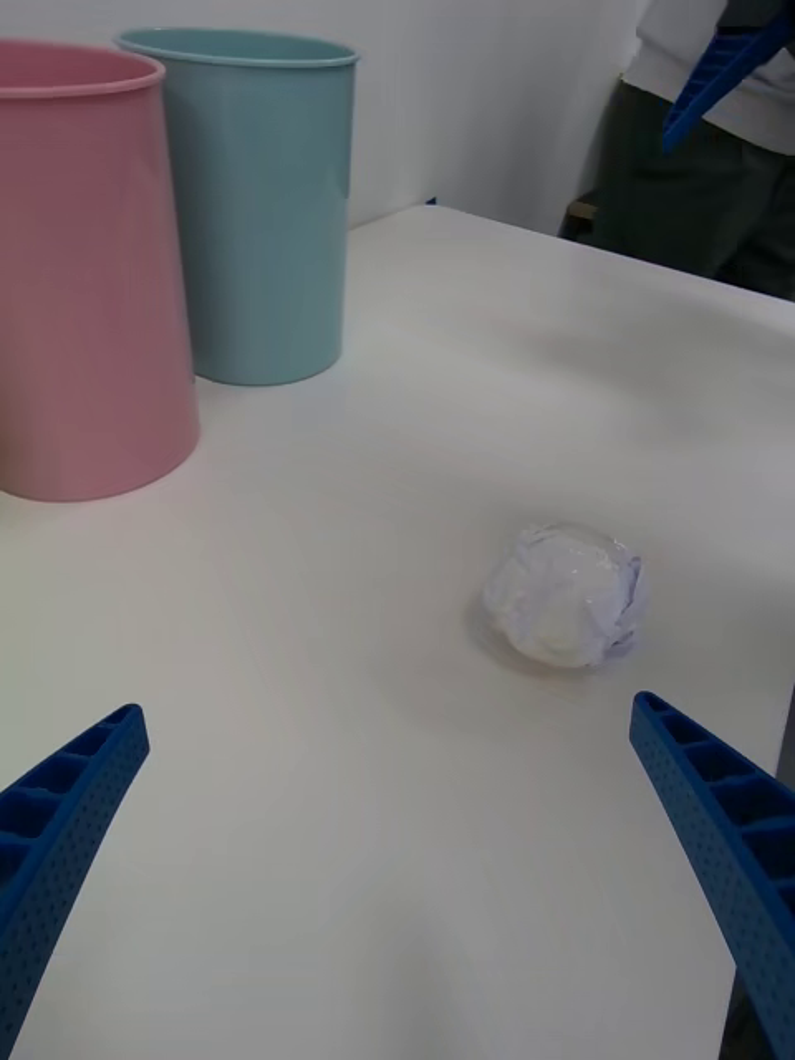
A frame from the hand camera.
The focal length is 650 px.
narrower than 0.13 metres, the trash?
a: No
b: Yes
b
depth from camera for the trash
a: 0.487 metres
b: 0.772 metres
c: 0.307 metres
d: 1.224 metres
c
